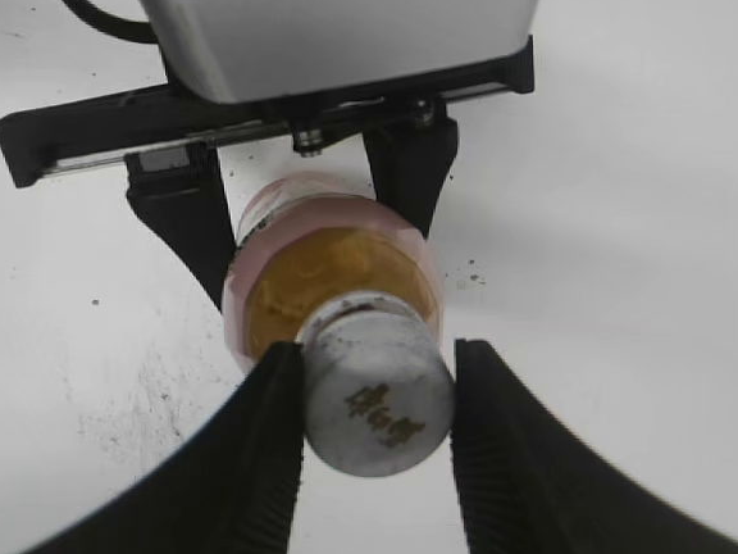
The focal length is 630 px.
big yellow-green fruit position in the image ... Not in frame
